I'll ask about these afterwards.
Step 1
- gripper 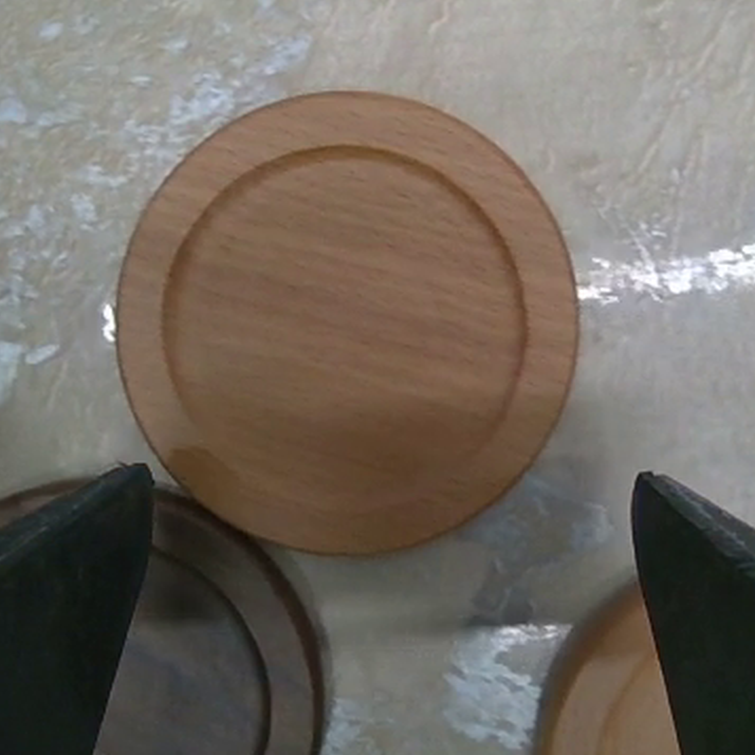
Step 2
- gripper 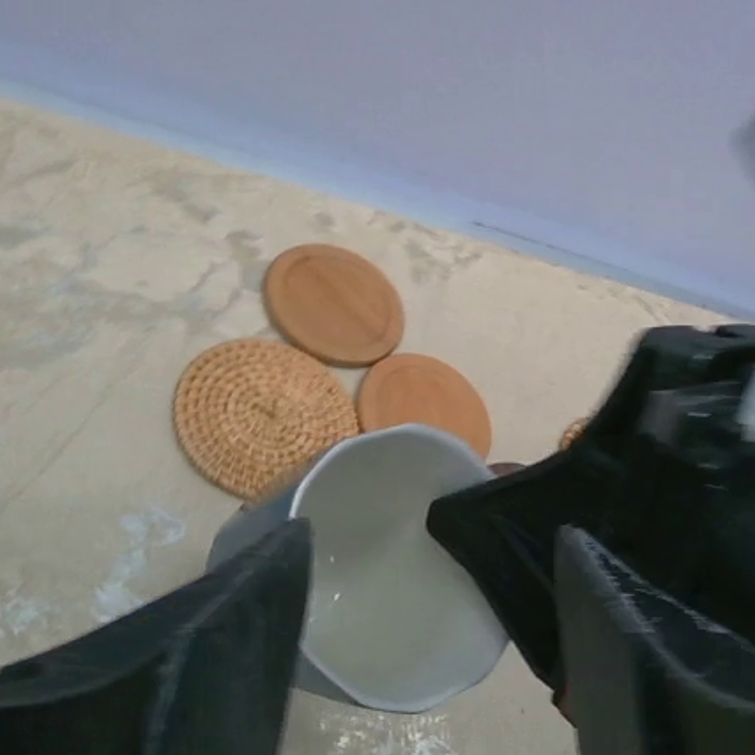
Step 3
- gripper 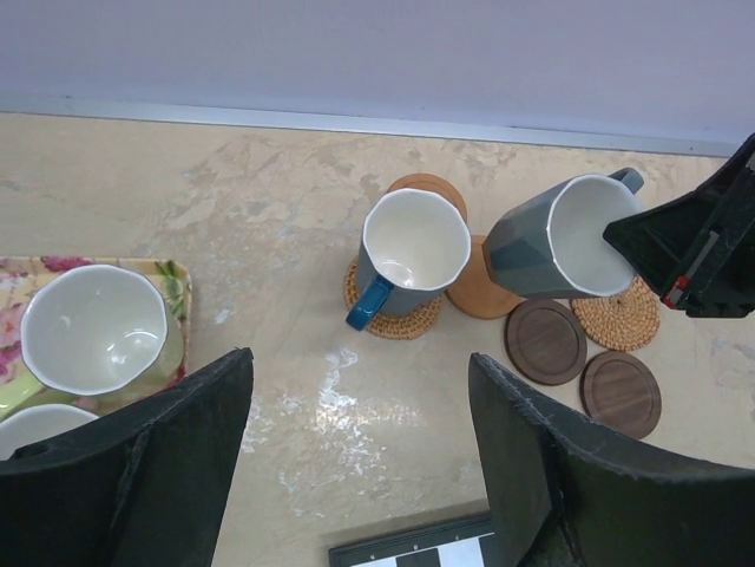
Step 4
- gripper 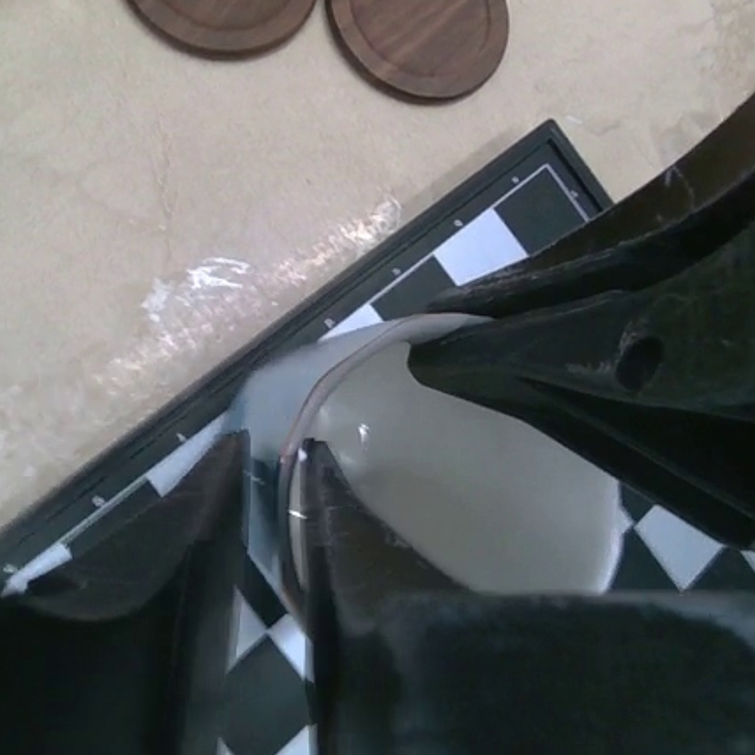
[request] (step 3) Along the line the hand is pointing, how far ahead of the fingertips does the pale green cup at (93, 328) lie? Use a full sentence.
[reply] Looking down the gripper's axis, the fingertips are behind the pale green cup at (93, 328) by 0.114 meters.
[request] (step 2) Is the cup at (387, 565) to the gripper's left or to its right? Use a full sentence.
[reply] Relative to my fingers, the cup at (387, 565) is on my left.
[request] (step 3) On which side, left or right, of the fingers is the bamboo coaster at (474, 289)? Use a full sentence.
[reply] To line up with the bamboo coaster at (474, 289), the gripper must shift right.
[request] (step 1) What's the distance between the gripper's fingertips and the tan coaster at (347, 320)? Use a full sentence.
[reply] The Euclidean distance from the gripper fingertips to the tan coaster at (347, 320) is 0.035 meters.
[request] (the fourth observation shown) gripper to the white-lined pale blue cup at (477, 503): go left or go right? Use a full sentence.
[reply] In the photo, the white-lined pale blue cup at (477, 503) is found to the right of the gripper.
